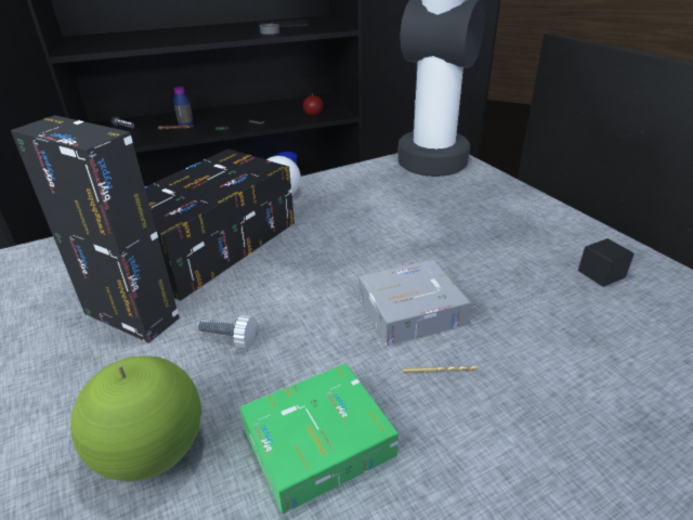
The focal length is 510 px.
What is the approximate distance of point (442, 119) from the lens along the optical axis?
2.335 feet

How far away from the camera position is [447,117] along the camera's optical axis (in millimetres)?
712

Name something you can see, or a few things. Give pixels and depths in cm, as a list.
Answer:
- bolt (238, 329): 44.0 cm
- box (218, 215): 51.9 cm

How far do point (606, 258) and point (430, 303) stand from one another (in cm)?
19.1

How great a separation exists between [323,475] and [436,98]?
1.743 feet

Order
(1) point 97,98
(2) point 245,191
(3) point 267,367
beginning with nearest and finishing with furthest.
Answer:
1. (3) point 267,367
2. (2) point 245,191
3. (1) point 97,98

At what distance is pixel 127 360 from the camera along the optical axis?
13.60 inches

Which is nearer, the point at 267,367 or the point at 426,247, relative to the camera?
the point at 267,367

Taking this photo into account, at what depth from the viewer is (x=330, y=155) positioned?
6.638 feet

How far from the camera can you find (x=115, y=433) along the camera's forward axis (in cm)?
30.8

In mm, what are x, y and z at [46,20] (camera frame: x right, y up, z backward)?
(-794, 634, -1351)

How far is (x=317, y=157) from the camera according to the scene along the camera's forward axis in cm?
201.0

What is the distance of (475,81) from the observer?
1353mm

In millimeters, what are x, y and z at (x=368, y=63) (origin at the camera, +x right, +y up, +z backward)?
(67, 596, -1551)

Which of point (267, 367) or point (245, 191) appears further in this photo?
point (245, 191)

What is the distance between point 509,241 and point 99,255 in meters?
0.429

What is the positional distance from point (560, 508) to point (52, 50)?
1.549 meters

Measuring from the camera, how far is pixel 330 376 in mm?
390
